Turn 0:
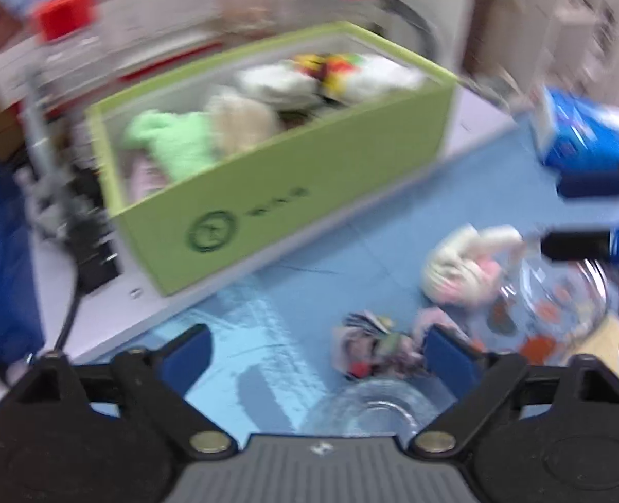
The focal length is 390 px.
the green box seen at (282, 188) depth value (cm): 25.6
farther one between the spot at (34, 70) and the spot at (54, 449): spot at (34, 70)
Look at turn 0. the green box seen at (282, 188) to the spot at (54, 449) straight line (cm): 22.2
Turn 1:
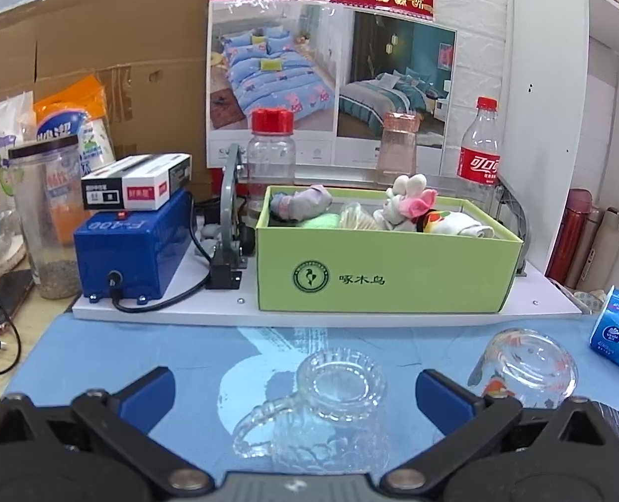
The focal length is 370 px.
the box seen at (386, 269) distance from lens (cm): 35.3
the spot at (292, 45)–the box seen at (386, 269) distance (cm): 38.2
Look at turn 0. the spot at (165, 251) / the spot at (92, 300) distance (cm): 9.1
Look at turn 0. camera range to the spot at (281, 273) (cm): 29.1
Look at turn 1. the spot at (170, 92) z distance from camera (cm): 52.7
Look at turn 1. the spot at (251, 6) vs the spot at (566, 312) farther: spot at (251, 6)
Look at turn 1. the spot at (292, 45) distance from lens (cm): 50.9
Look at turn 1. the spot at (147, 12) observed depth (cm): 46.3
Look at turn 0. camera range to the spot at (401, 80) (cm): 26.3
